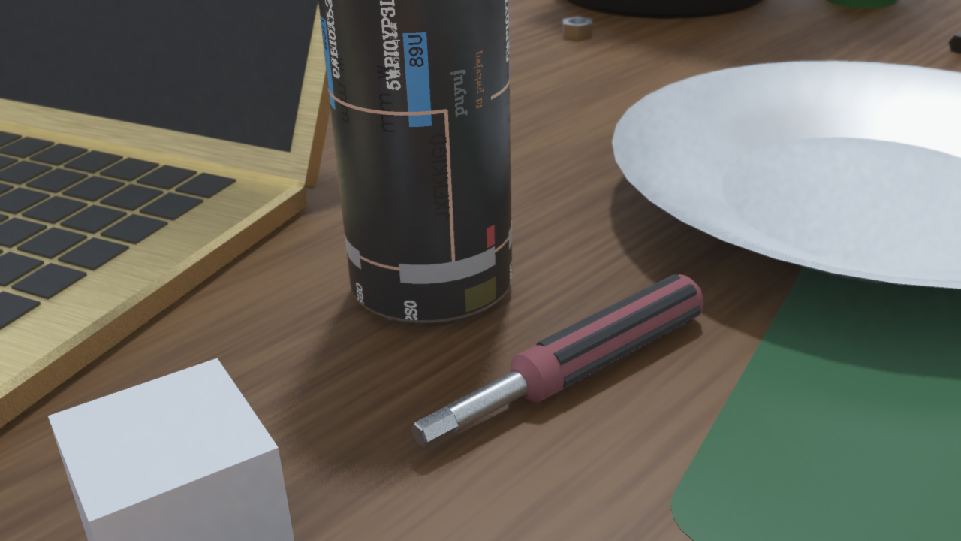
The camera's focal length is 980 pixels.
In terms of distance to the camera, between the nut located at (577, 28) and the spot at (673, 239) the larger belongs to the nut located at (577, 28).
From the look of it, the spot at (184, 284) is 32.1 centimeters from the camera.
Relative to the camera, the spot at (408, 333) sits at a depth of 30.2 centimeters.
The distance from the camera to the screwdriver located at (574, 354) is 26.7 centimeters.
Seen from the camera, the spot at (28, 539) lies at a depth of 23.2 centimeters.
The estimated depth of the spot at (236, 371) from the camera is 28.7 centimeters.
The distance between the lens and the spot at (85, 213) is 35.1 centimeters.
From the look of it, the spot at (799, 505) is 23.4 centimeters from the camera.
